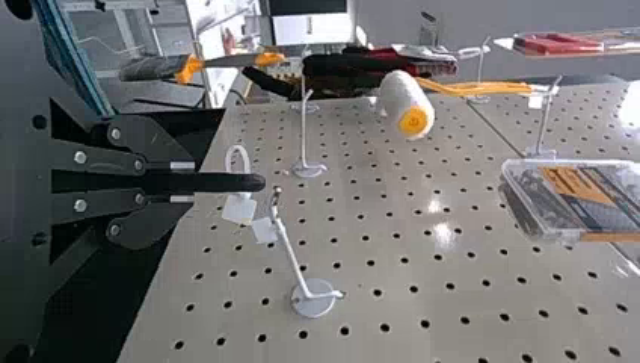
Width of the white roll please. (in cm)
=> It measures about 4.4 centimeters.
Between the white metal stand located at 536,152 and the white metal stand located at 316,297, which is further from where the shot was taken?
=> The white metal stand located at 536,152, I'd say.
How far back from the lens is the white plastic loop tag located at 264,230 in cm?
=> 21.7 centimeters or so.
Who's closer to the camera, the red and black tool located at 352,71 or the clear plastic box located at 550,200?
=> The clear plastic box, it seems.
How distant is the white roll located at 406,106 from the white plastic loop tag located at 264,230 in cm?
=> Straight line: 17.6 centimeters.
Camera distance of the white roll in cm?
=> Roughly 30.3 centimeters.
